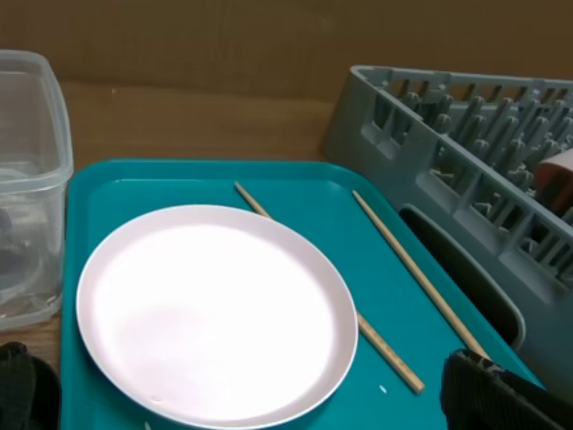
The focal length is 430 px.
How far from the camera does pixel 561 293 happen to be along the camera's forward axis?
0.314 m

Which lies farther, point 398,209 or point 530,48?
point 530,48

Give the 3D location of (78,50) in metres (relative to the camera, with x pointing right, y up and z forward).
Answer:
(-0.260, 0.206, 0.508)

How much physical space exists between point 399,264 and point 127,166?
262 millimetres

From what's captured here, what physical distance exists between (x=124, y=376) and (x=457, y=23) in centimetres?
67.3

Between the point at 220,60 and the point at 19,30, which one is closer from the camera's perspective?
the point at 19,30

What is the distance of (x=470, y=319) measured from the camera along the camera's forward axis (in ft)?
1.142

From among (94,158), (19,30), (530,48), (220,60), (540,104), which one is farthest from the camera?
(530,48)

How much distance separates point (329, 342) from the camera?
29.1cm

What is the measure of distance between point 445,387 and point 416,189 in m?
0.333

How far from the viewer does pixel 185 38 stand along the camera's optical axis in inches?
21.40

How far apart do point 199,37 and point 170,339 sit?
42.3 centimetres

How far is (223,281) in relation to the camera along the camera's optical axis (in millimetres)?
313

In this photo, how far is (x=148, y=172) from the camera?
39.2cm

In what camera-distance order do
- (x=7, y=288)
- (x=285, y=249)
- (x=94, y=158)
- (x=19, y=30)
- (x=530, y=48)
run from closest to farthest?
(x=7, y=288) → (x=285, y=249) → (x=94, y=158) → (x=19, y=30) → (x=530, y=48)

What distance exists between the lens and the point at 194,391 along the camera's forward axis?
0.241m

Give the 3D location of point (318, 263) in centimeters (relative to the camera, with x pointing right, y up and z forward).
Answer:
(2.3, -3.7, 33.3)

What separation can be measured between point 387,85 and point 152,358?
0.412 meters

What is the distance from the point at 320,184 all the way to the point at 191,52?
0.262 m

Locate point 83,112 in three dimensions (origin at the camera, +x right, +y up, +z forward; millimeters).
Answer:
(-233, 118, 468)

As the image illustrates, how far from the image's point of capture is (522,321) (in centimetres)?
33.2

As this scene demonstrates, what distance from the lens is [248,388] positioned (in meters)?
0.253

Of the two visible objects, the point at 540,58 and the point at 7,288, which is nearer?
the point at 7,288
